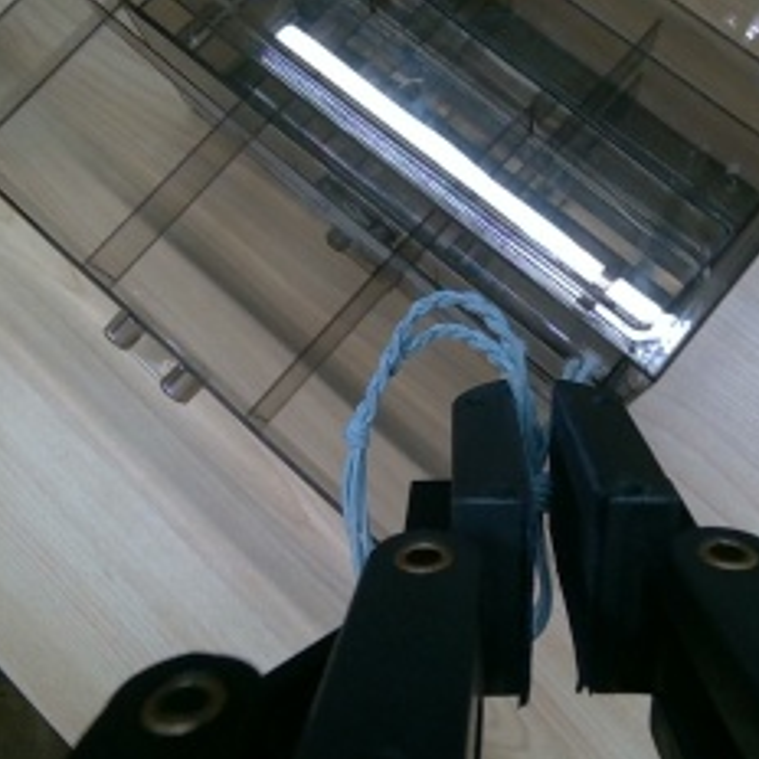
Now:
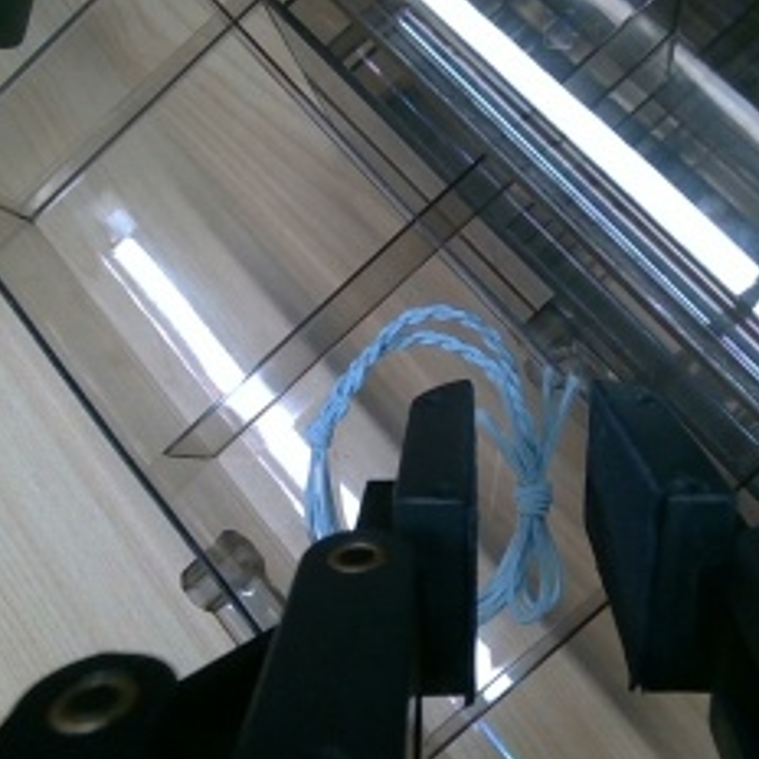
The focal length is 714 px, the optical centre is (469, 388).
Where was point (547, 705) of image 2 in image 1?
[367, 459]
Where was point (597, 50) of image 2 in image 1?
[362, 34]
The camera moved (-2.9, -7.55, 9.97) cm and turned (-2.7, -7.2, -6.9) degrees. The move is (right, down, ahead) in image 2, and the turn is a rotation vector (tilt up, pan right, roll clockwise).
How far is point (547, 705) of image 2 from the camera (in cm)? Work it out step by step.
In image 1: (367, 459)
Lens distortion: small
Without the rotation = (367, 459) rotated by (2.7, 7.2, 6.9) degrees = (452, 417)
Parallax in y = 417 - 705 = -288 px
Pixels from centre = 417 - 388 = 29 px
Depth = (focal length · move down - pixels from centre · move ahead) / parallax = (714 · (-7.55) - 29 · 9.97) / (-288) = (-5390.7 - 289.13) / (-288) = -5679.83 / (-288) = 19.7 cm
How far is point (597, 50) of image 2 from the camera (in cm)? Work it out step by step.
In image 1: (362, 34)
Lens distortion: small
Without the rotation = (362, 34) rotated by (2.7, 7.2, 6.9) degrees = (497, -11)
Parallax in x = 497 - 597 = -100 px
Pixels from centre = 497 - 469 = 28 px
Depth = (focal length · move right - pixels from centre · move ahead) / parallax = (714 · (-2.9) - 28 · 9.97) / (-100) = (-2070.6 - 279.16) / (-100) = -2349.76 / (-100) = 23.5 cm
